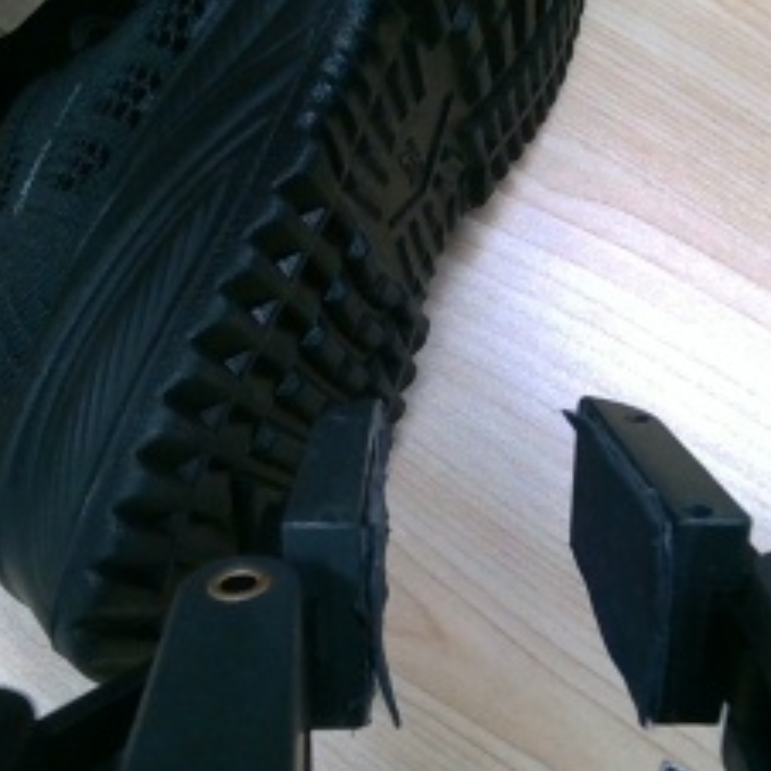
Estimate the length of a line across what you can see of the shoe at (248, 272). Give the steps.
True span ≈ 12.1 cm
Endpoints: (35, 82), (401, 409)
Span in the image = √((401 - 35)² + (409 - 82)²) = 491 px
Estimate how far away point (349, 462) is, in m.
0.088
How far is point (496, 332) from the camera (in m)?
0.206
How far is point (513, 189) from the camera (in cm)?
21.8
